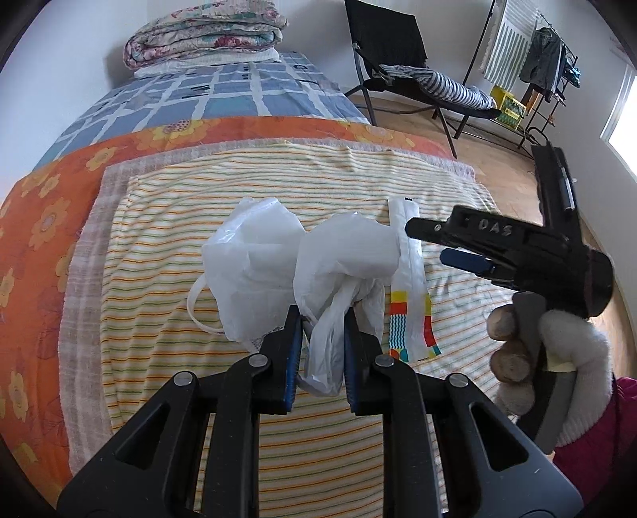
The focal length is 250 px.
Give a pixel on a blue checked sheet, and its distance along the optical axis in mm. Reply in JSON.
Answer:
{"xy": [207, 99], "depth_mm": 500}

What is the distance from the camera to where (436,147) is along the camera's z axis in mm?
509

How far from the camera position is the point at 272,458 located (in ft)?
0.403

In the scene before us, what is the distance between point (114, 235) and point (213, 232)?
116 mm

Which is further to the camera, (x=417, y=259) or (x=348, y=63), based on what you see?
(x=348, y=63)

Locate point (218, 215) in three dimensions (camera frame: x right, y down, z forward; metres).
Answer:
(-0.101, -0.037, 0.230)

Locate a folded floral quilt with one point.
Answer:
(203, 36)

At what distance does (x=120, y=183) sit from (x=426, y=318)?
38.7 cm

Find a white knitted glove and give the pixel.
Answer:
[582,346]

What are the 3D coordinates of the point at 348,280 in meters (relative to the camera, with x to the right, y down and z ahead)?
(0.014, 0.013, 0.113)

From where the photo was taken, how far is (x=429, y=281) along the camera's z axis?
0.776 feet

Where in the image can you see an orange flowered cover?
(47, 222)

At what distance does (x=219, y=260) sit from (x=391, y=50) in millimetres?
1521

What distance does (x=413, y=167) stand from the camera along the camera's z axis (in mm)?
365

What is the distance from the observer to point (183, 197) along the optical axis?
23.4 centimetres

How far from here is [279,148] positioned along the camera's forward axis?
12.03 inches

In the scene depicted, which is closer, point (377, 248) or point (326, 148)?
point (377, 248)

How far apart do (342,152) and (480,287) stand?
260mm

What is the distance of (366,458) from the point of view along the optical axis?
0.132 metres

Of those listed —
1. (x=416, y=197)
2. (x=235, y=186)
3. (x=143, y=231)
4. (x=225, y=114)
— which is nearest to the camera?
(x=143, y=231)

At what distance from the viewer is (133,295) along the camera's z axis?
0.165 m

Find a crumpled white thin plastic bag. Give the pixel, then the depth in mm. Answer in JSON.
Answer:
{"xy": [299, 259], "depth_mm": 118}
